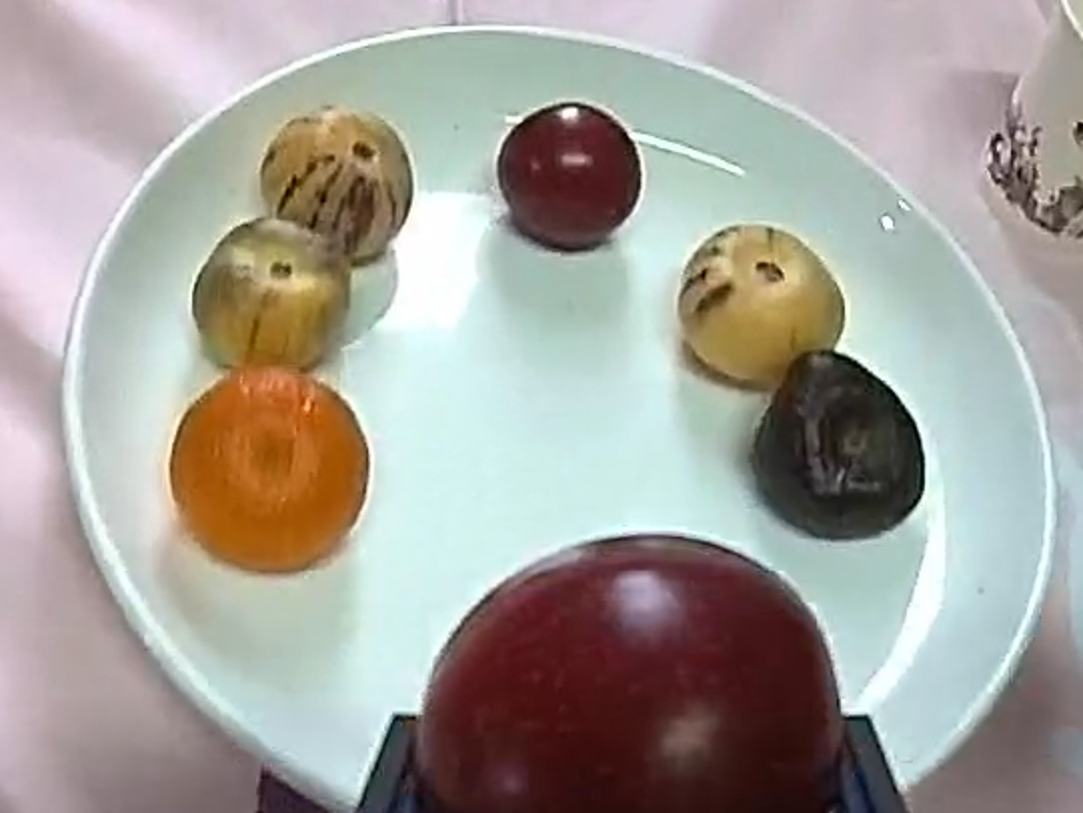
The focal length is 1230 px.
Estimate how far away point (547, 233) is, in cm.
35.5
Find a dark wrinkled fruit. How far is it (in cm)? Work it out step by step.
Pixel: (835, 441)
Opposite edges: (766, 404), (915, 509)
Apparent size = sqrt((915 - 766)**2 + (509 - 404)**2) = 182 px
Physical size ~ 4.9 cm
Depth = focal length * physical size / apparent size = 1230 * 4.9 / 182 = 33.1 cm
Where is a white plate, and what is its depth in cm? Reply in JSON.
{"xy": [547, 401], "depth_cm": 33.4}
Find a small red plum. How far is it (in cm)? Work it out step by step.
Pixel: (567, 173)
Opposite edges: (548, 107), (593, 248)
Apparent size = sqrt((593 - 548)**2 + (248 - 107)**2) = 148 px
Physical size ~ 4.3 cm
Depth = focal length * physical size / apparent size = 1230 * 4.3 / 148 = 35.7 cm
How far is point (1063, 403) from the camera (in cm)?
38.7
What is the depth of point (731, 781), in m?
0.10
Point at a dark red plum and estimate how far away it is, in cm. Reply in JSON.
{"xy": [635, 741], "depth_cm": 9.6}
